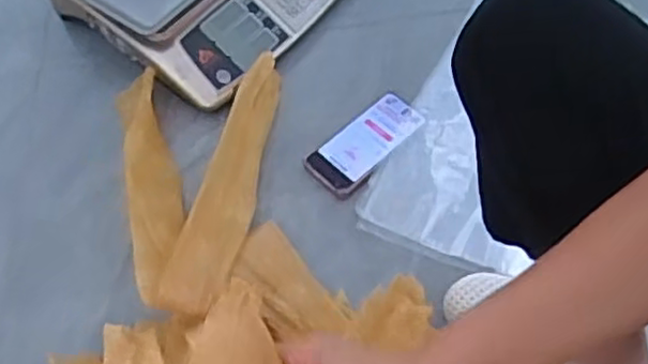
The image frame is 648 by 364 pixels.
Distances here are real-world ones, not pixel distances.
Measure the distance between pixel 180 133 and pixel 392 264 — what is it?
33.4cm

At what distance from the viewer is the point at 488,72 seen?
0.509 m

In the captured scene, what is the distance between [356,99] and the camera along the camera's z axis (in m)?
1.001

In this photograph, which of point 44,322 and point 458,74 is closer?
point 458,74

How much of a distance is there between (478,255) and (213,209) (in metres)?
0.308

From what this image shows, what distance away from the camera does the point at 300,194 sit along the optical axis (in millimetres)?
897

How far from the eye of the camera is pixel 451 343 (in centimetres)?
45.0

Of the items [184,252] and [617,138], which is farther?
[184,252]

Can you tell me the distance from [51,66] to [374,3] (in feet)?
1.570

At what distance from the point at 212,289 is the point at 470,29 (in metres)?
0.438

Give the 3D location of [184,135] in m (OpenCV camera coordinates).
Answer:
(-0.181, -0.061, 0.960)

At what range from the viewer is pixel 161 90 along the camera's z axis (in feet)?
3.331

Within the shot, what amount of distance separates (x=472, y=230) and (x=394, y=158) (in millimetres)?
132

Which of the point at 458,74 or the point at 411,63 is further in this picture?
the point at 411,63

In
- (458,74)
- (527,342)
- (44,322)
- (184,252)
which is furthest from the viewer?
(44,322)

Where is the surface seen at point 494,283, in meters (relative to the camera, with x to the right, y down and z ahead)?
(0.185, 0.109, 0.785)

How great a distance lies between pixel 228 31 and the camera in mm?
990

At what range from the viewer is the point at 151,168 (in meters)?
0.863

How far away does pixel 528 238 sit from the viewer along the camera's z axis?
0.598 m

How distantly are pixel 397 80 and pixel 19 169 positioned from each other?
0.511 m

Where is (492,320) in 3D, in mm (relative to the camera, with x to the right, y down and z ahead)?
(102, 84, 441)

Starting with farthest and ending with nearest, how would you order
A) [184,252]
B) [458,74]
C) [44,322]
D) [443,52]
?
[443,52] → [44,322] → [184,252] → [458,74]

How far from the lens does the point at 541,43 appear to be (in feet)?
1.631
